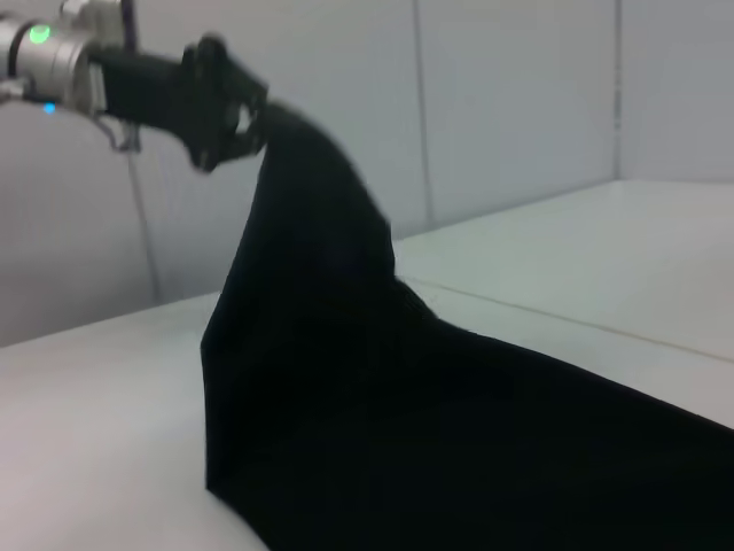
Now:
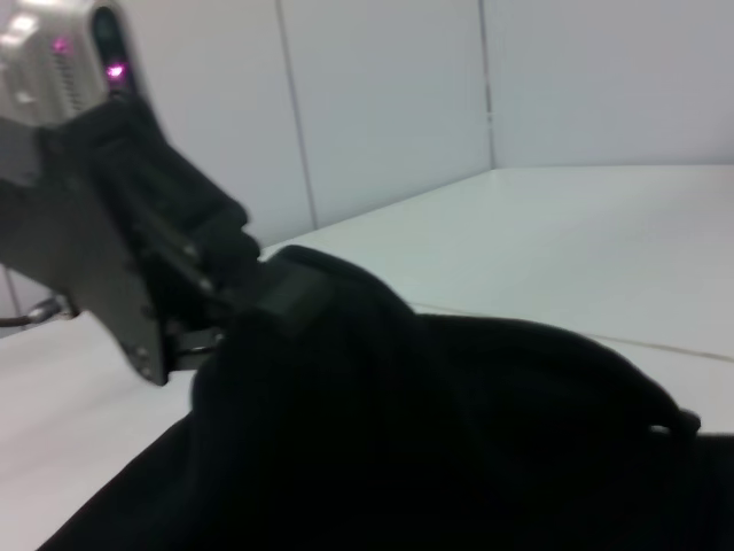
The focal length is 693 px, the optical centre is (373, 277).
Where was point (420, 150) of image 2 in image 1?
[541, 155]
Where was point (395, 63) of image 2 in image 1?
[524, 67]
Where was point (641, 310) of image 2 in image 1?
out of view
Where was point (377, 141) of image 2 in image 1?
[499, 144]
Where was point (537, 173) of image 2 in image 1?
[664, 185]
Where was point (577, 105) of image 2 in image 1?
[713, 117]
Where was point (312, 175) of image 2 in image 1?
[432, 174]
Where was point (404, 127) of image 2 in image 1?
[527, 132]
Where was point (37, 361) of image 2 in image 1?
[176, 331]
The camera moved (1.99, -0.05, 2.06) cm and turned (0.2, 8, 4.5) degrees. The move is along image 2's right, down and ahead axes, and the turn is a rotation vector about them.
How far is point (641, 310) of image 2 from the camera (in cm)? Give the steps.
Match in image 1: out of view, so can't triangulate
Depth ≈ 52.9 cm
